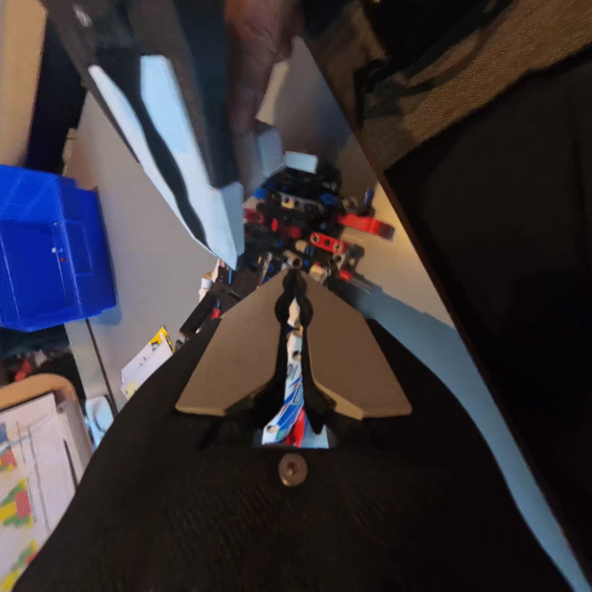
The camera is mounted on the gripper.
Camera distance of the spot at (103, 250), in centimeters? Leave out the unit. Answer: 39.4
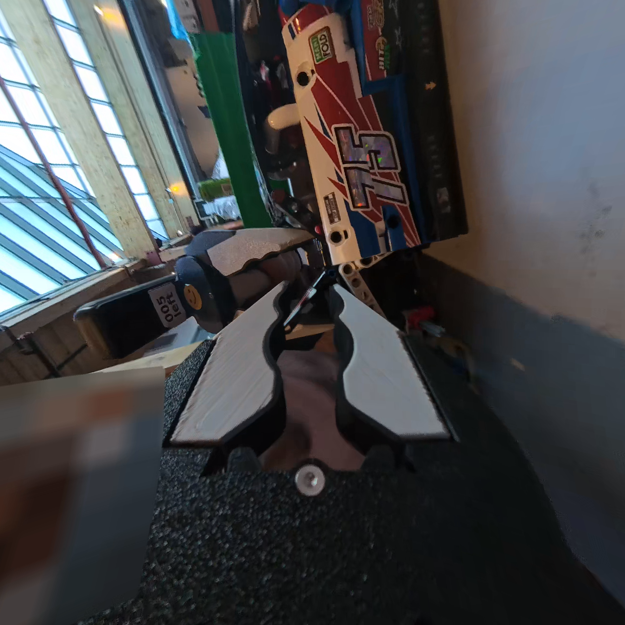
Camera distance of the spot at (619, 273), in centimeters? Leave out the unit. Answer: 6.2
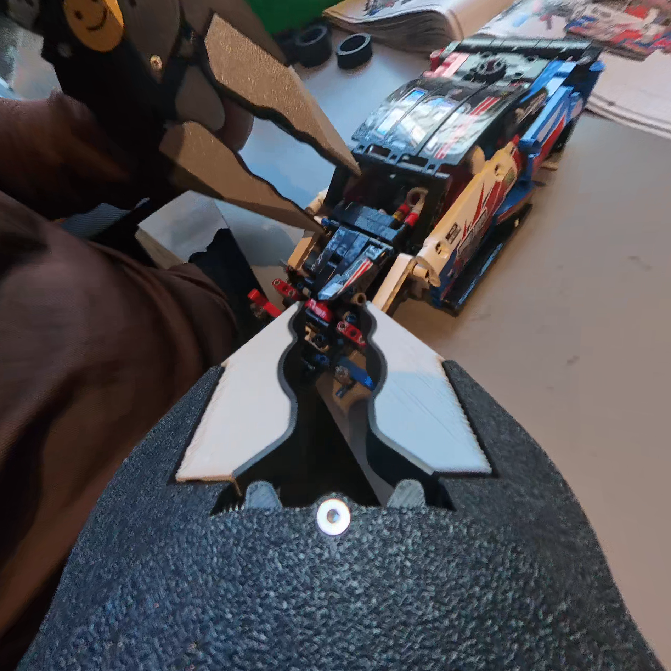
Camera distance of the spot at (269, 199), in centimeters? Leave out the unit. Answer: 17.3
